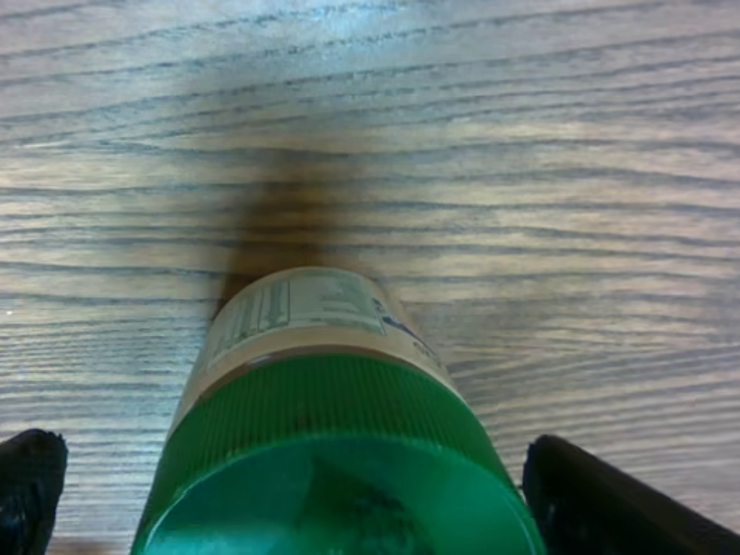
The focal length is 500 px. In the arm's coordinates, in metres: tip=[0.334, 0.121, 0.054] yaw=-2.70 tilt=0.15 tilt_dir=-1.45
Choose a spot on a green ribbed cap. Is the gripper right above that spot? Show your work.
Green ribbed cap: at (329, 457)
Going straight down, the gripper lands at: (288, 333)
Error right in the image ≈ 0.003 m
Error up in the image ≈ 0.018 m, ignoring height (the point only appears below the landing spot because of the viewpoint)
Image right, in the arm's axes = (cos(yaw), sin(yaw)) = (cos(-2.70), sin(-2.70)) = (-0.904, -0.427)
Image up, in the arm's axes = (-sin(yaw), cos(yaw)) = (0.427, -0.904)
Move = error right · image right + error up · image up = 0.003 · (-0.904, -0.427) + 0.018 · (0.427, -0.904) = (0.005, -0.018) m
Goal = tip + move = (0.334, 0.121) + (0.005, -0.018) = (0.339, 0.103) m
Length of the move = √(0.005² + (-0.018)²) = 0.019 m
Lined up (within 0.02 m)? 0.019 < 0.02, so yes
